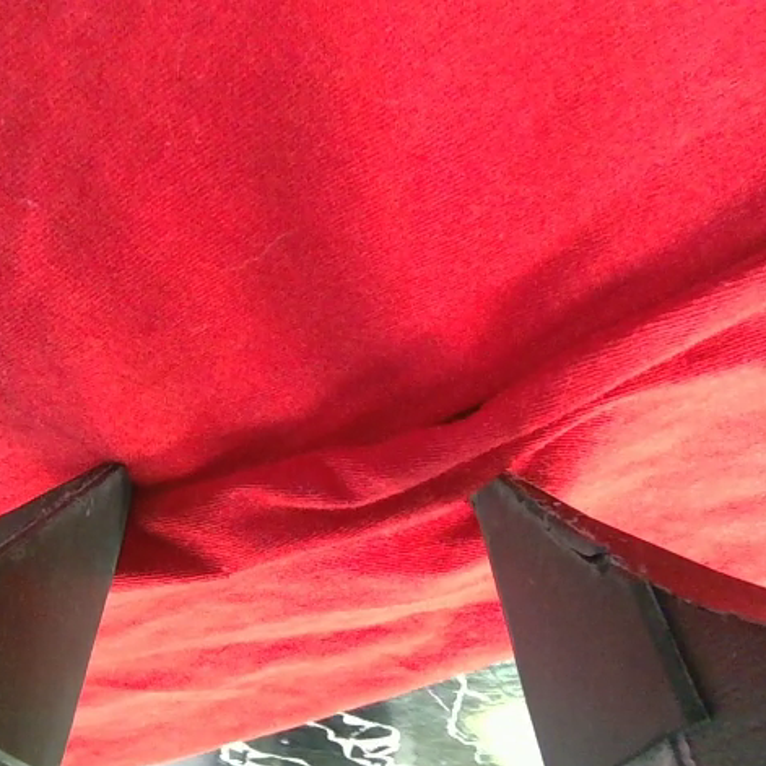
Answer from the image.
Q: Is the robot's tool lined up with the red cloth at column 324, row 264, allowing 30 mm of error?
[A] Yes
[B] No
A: B
